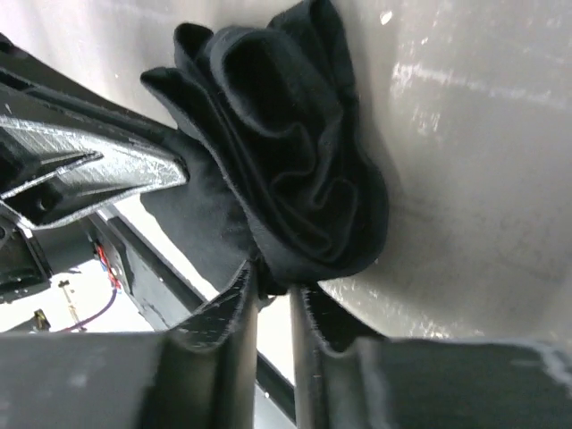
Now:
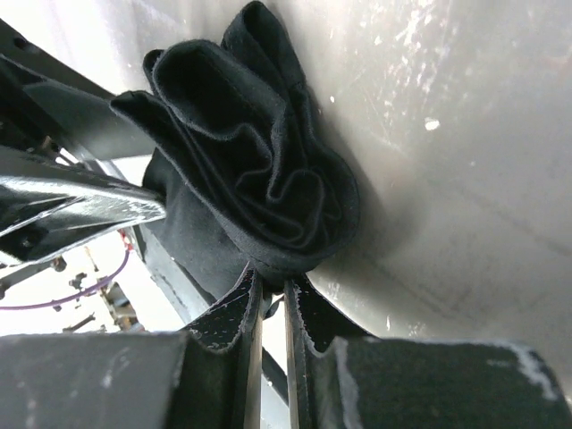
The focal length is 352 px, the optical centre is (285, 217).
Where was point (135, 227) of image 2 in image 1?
[122, 256]
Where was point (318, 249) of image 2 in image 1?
moved
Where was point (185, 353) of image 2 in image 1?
on the gripper
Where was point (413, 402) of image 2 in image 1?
on the gripper
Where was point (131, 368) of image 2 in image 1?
on the gripper
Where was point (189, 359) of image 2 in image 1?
on the gripper
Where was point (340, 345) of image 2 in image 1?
on the gripper
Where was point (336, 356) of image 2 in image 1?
on the gripper
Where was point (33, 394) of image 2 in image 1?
on the gripper
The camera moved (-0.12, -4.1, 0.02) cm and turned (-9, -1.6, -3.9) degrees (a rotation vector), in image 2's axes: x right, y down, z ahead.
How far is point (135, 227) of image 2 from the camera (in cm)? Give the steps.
Match in image 1: (122, 256)
Lens distortion: small
With the camera's turn undone = (122, 256) rotated by (9, 1.6, 3.9) degrees = (134, 190)
Shift in y = 190 − 227 = -37 px
Pixels from centre = 190 − 217 = -27 px
Depth = (focal length × move down − pixels from centre × move ahead) / shift = (352 × (-4.1) − (-27) × 0.02) / (-37) = (-1443.2 − (-0.54)) / (-37) = -1442.66 / (-37) = 39.0 cm
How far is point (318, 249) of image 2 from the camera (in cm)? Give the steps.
Match in image 1: it moved, so can't triangulate
Depth by eye ≈ 10.6 cm
